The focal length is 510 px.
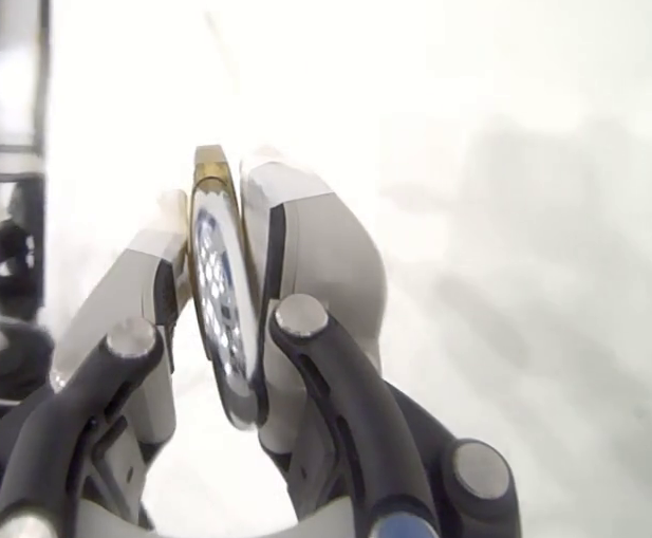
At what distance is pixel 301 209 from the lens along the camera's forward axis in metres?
0.101

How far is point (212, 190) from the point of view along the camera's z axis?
10.6 cm

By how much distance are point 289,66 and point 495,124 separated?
9.5 centimetres

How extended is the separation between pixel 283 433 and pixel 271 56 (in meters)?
0.163

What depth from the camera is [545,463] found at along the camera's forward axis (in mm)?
144

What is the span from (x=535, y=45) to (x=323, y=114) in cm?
7.9

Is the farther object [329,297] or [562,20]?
[562,20]

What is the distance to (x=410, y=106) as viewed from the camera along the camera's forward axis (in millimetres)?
160

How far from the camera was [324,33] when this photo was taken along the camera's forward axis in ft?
0.600

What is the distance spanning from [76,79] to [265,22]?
31.0cm

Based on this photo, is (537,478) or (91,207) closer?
(537,478)

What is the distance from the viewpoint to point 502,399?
0.151 metres

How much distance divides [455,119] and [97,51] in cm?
34.3

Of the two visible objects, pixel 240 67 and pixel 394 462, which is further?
pixel 240 67

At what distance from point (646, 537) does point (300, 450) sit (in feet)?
0.284

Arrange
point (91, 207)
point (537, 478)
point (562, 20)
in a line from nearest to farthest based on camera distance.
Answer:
point (562, 20)
point (537, 478)
point (91, 207)

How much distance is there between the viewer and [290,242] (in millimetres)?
100

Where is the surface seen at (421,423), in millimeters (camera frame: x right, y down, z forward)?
(15, 25, 89)

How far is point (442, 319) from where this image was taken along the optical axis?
162 millimetres

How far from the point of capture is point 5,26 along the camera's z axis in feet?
11.623

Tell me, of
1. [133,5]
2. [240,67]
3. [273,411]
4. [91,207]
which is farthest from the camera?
[91,207]

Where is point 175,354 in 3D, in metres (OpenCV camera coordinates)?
(-0.090, 0.051, 0.300)

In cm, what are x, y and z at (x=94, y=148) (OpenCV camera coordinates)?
(-19.5, -10.1, 39.6)
